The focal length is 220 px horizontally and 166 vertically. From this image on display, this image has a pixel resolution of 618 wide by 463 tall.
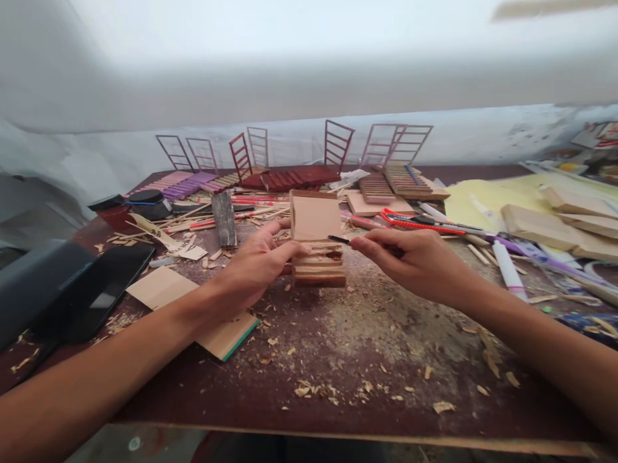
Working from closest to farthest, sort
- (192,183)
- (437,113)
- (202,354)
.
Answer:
(202,354)
(192,183)
(437,113)

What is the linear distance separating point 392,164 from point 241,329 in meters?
0.546

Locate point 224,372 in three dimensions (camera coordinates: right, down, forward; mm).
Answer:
(-81, 178, 197)

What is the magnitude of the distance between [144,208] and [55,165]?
530 mm

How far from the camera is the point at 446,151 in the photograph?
620mm

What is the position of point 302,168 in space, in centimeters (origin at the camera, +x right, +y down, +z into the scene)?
(-1.8, -19.1, 49.1)

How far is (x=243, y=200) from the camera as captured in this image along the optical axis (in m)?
0.417

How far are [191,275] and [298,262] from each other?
159 millimetres

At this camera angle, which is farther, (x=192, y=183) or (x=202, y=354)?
(x=192, y=183)

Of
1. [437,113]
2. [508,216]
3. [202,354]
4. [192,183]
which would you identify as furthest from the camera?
[437,113]

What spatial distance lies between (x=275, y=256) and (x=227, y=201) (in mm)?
239

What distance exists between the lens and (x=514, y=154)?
640 millimetres

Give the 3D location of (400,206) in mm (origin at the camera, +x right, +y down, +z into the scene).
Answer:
(165, -63, 423)

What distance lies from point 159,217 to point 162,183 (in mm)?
157

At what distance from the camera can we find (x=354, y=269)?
1.019 feet

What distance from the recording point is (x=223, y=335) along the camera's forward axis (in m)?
0.210

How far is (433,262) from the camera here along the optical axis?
0.689 ft

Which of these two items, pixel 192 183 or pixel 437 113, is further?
pixel 437 113

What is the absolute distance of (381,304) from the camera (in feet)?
0.884

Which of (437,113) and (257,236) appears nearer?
(257,236)

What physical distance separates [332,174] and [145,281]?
411 millimetres

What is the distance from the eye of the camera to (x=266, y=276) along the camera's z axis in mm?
193

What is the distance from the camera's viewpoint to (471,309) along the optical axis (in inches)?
8.08
